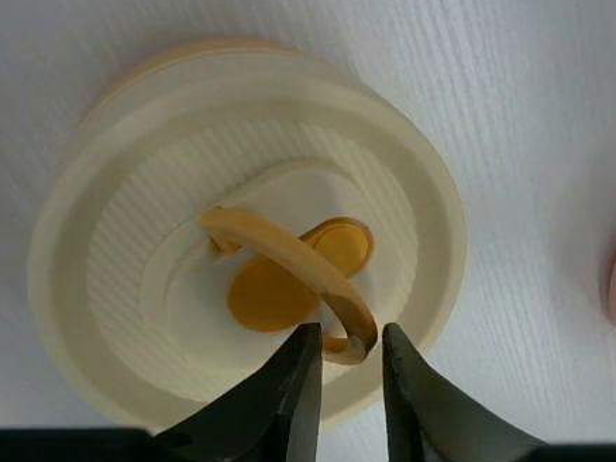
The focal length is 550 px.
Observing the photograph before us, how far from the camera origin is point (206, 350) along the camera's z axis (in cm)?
15.2

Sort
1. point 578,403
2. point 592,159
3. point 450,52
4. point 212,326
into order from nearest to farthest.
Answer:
point 212,326 < point 450,52 < point 592,159 < point 578,403

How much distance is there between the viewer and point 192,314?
146mm

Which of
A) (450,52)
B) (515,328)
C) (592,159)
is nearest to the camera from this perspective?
(450,52)

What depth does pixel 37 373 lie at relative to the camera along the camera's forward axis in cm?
21.4

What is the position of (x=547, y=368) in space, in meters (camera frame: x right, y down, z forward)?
(0.130, 0.075, 0.286)

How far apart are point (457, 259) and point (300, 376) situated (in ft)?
0.236

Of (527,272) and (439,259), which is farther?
(527,272)

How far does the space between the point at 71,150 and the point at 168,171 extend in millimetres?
27

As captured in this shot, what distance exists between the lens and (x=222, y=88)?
0.406 ft

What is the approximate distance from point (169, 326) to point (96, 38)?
0.295ft

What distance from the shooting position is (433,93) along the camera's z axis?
204mm

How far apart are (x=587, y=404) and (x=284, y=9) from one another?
0.277m

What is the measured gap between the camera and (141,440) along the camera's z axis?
0.131 ft

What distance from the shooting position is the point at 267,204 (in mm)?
137

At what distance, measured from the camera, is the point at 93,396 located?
0.149 metres

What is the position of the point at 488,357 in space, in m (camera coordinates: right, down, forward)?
(0.092, 0.064, 0.271)

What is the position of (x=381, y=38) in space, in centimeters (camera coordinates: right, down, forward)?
(2.5, -6.5, 19.1)

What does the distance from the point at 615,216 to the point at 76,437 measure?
270 mm

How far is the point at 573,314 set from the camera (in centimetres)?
27.3

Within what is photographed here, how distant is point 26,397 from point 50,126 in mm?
110

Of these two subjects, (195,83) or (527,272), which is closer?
(195,83)
